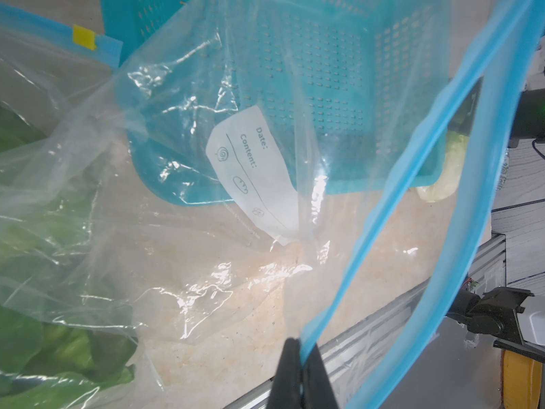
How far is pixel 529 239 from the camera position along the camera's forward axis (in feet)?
1.740

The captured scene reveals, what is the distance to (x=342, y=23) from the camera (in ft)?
1.064

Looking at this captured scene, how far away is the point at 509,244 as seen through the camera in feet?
1.851

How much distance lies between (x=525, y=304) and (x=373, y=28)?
1.561ft

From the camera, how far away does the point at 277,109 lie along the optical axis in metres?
0.298

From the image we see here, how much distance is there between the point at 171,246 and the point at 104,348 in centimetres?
9.9

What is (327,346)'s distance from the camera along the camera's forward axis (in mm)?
354

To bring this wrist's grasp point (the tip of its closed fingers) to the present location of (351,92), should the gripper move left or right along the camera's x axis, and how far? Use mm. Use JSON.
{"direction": "right", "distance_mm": 111}

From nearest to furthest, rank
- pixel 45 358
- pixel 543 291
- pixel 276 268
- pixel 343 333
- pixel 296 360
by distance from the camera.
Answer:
pixel 296 360 → pixel 45 358 → pixel 276 268 → pixel 343 333 → pixel 543 291

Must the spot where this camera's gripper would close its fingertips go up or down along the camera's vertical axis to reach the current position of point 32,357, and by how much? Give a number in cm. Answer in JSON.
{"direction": "down", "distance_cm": 3.2}

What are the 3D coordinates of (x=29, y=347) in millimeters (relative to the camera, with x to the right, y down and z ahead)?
(-149, 83, 152)

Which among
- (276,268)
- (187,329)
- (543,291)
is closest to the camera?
(187,329)

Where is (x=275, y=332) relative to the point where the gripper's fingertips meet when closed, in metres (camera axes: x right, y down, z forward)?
(-0.004, 0.116, 0.226)

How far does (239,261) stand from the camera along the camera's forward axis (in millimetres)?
295

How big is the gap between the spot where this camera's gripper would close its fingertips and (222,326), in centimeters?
22.9

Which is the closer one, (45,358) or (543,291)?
(45,358)

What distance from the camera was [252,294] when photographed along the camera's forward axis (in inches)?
11.93

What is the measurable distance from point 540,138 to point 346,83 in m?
0.251

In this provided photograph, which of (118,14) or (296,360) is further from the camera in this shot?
(118,14)

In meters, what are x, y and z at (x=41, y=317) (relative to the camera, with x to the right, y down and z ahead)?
(-0.167, 0.077, 0.180)

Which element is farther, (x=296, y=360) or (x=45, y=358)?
(x=45, y=358)

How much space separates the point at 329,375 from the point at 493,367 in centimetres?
61.1

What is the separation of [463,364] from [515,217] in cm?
38.5

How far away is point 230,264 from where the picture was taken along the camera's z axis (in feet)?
0.952

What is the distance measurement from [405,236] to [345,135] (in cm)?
22.9

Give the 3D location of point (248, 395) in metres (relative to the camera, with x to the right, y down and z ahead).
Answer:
(-0.032, 0.246, 0.305)

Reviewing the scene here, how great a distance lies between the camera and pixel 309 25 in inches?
12.20
